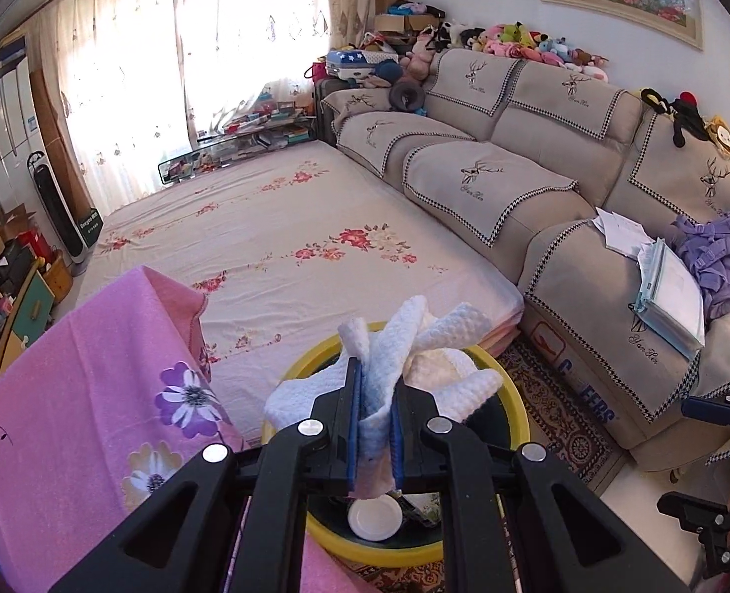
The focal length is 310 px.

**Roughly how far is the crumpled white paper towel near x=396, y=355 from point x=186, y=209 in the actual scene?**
179.5 cm.

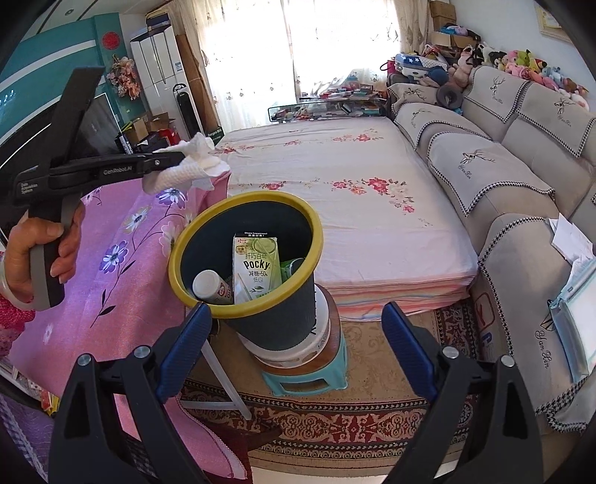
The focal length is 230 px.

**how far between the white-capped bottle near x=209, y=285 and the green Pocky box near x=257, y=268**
8.5 cm.

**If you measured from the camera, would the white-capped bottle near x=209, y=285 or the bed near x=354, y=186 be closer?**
The white-capped bottle.

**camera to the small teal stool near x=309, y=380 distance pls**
50.5 cm.

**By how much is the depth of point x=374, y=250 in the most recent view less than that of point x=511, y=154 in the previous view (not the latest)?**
33.6 cm.

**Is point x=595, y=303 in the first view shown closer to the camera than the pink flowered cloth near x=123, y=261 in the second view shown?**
No.

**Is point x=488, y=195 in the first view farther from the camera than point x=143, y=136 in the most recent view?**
No.

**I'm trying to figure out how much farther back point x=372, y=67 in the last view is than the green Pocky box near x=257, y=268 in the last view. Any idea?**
155.4 cm.

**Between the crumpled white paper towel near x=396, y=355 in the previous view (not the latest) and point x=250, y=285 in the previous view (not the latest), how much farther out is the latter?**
92.4 cm.

